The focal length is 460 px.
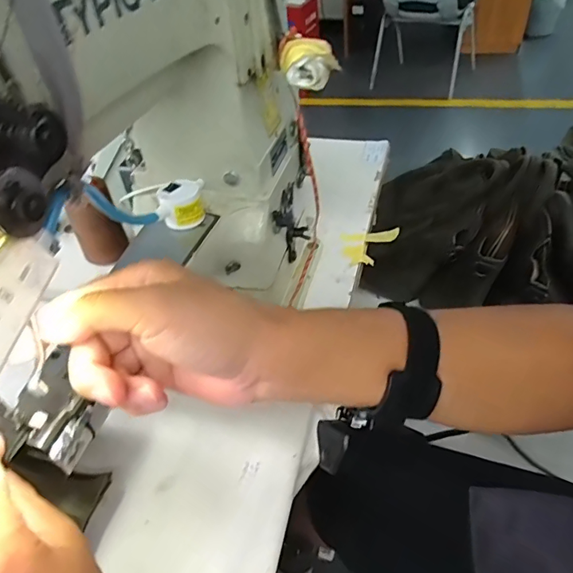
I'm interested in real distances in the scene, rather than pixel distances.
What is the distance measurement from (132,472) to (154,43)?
0.326 meters

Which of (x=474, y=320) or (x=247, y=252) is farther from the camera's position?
(x=247, y=252)

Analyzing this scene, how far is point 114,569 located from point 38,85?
0.322 m

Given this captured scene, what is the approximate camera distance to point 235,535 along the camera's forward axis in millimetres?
352

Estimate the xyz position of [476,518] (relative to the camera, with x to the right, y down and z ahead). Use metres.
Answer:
(0.189, 0.231, 0.456)

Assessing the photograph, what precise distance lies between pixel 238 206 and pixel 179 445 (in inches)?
8.78

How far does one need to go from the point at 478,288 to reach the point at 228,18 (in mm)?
511

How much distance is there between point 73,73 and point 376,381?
0.227 meters

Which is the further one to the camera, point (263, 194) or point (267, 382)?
point (263, 194)

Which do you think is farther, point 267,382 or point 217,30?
point 217,30

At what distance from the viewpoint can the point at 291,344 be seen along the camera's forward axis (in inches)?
9.76

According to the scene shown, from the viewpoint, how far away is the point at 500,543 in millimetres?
438

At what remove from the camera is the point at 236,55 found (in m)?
0.349

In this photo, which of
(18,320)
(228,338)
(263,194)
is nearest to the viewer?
(18,320)

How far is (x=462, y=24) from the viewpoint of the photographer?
2.445 m

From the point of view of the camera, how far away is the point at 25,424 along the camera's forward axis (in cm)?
26.5

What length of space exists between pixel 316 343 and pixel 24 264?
146 millimetres

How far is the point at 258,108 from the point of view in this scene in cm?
41.5

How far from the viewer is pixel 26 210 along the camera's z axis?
184mm

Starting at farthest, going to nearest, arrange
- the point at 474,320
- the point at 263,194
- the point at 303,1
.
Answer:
the point at 303,1
the point at 263,194
the point at 474,320

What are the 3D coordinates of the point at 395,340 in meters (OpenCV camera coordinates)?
(0.063, 0.031, 0.264)

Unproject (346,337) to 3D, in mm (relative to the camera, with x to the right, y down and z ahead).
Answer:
(34, 28, 257)

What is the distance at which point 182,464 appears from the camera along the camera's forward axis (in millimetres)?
386
